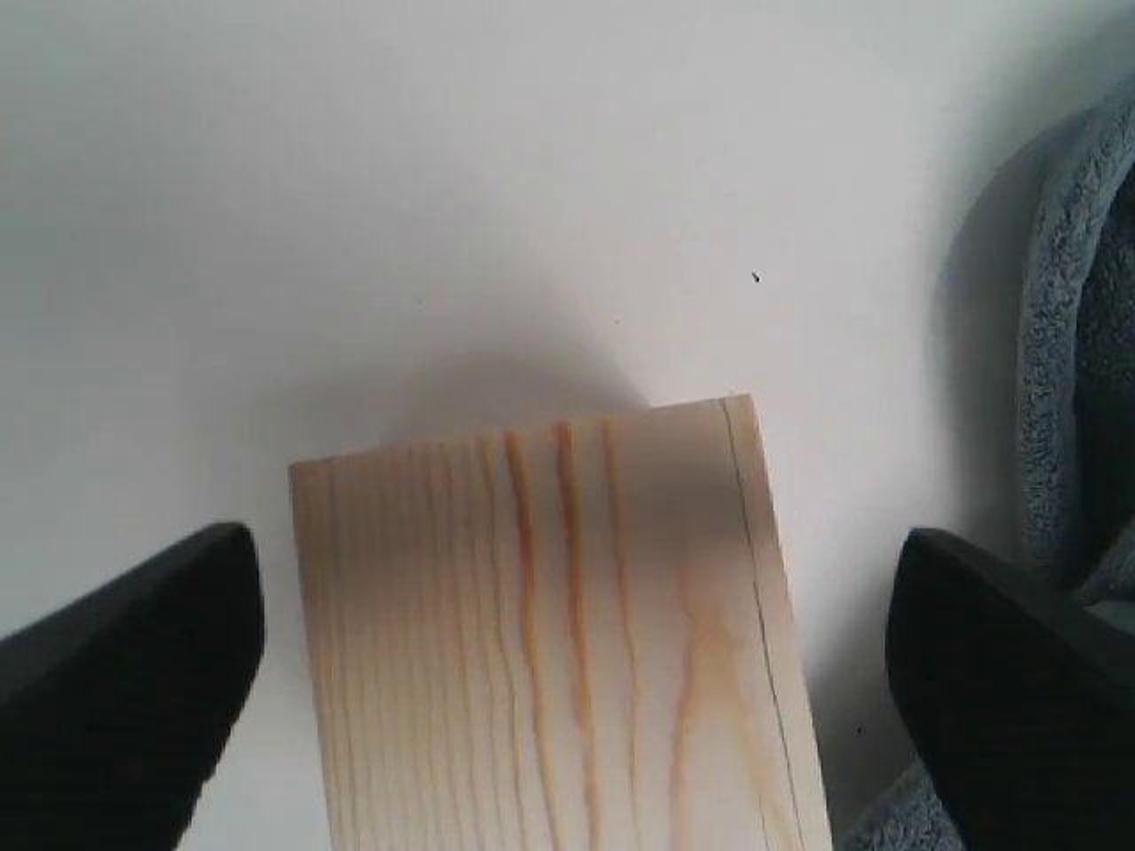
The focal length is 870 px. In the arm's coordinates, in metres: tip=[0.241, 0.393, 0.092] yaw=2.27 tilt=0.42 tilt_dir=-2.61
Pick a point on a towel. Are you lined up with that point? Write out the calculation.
Towel: at (1077, 302)
Going straight down, the gripper lands at: (562, 602)
Error right in the image: about 0.129 m
Error up in the image: about 0.062 m
Image right, in the arm's axes = (cos(yaw), sin(yaw)) = (cos(2.27), sin(2.27)) = (-0.644, 0.765)
Image up, in the arm's axes = (-sin(yaw), cos(yaw)) = (-0.765, -0.644)
Move = error right * image right + error up * image up = 0.129 * (-0.644, 0.765) + 0.062 * (-0.765, -0.644) = (-0.131, 0.059) m
Target = tip + move = (0.241, 0.393) + (-0.131, 0.059) = (0.110, 0.452) m
Length of the move = sqrt((-0.131)^2 + 0.059^2) = 0.144 m
Lined up (within 0.02 m)? 0.144 >= 0.02, so no
